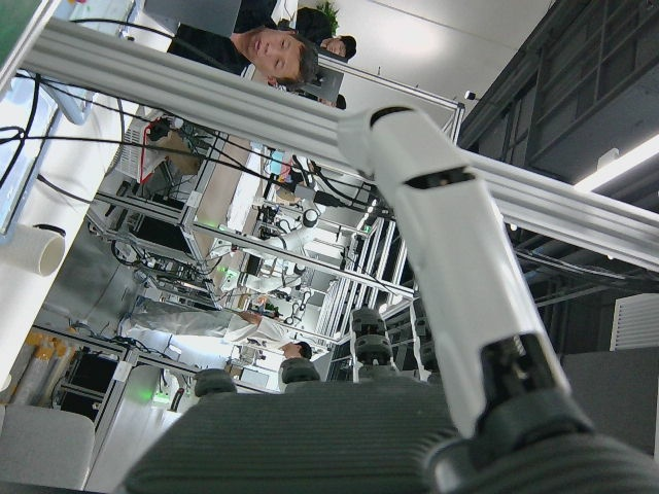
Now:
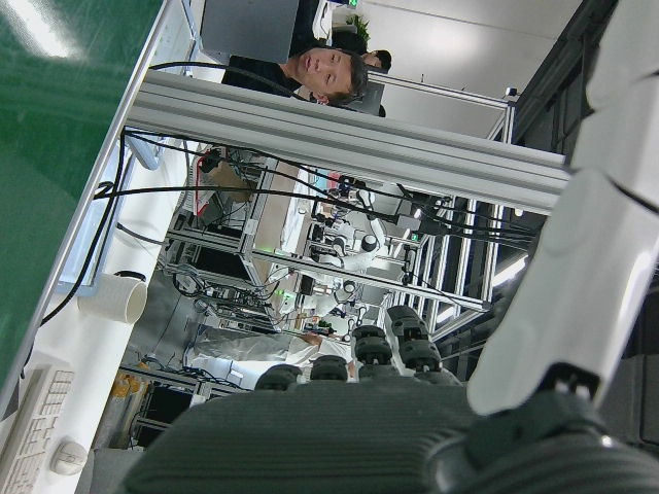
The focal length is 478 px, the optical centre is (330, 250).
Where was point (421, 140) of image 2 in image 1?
[318, 117]
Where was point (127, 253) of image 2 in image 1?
[49, 207]
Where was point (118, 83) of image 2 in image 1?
[13, 26]
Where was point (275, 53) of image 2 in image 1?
[220, 24]
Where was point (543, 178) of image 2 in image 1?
hidden
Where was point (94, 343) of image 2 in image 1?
[7, 293]
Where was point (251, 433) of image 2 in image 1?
on the gripper
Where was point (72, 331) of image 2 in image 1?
out of view
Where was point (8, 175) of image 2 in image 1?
out of view
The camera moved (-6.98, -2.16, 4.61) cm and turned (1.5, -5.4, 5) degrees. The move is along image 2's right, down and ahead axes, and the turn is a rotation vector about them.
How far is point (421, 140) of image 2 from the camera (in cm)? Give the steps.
Same point in image 1: (318, 117)
Lens distortion: small
Corrected for the turn = (318, 117) rotated by (-1.5, 5.4, -5) degrees = (352, 130)
Shift in x = 352 - 421 = -69 px
Pixels from centre = 352 - 330 = 22 px
Depth = (focal length × move right - pixels from centre × move ahead) / shift = (478 × (-6.98) - 22 × 4.61) / (-69) = (-3336.44 - 101.42) / (-69) = -3437.86 / (-69) = 49.8 cm
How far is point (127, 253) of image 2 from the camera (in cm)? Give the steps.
Same point in image 1: (49, 207)
Lens distortion: small
Corrected for the turn = (49, 207) rotated by (-1.5, 5.4, -5) degrees = (105, 243)
Shift in x = 105 - 127 = -22 px
Pixels from centre = 105 - 330 = -225 px
Depth = (focal length × move right - pixels from centre × move ahead) / shift = (478 × (-6.98) - (-225) × 4.61) / (-22) = (-3336.44 - (-1037.25)) / (-22) = -2299.19 / (-22) = 104.5 cm
